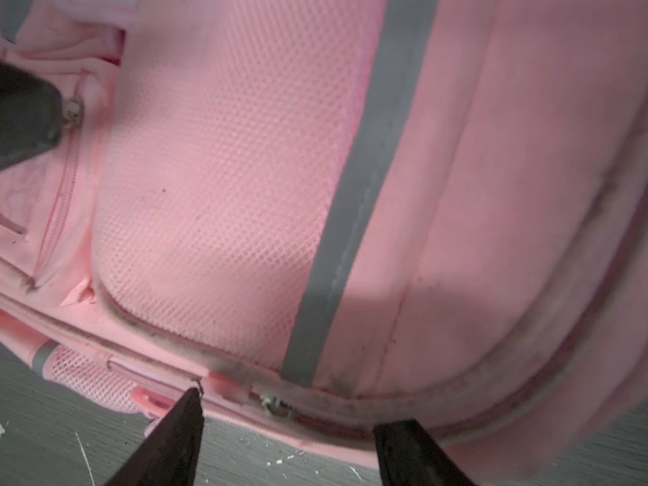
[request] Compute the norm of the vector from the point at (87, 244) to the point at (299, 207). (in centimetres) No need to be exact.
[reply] 10 cm or so.
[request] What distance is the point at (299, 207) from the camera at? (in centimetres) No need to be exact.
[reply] Maybe 7 cm.
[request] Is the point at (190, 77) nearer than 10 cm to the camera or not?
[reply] Yes.
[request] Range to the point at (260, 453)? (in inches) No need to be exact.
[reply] 7 in, roughly.
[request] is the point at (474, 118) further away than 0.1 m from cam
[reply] No.
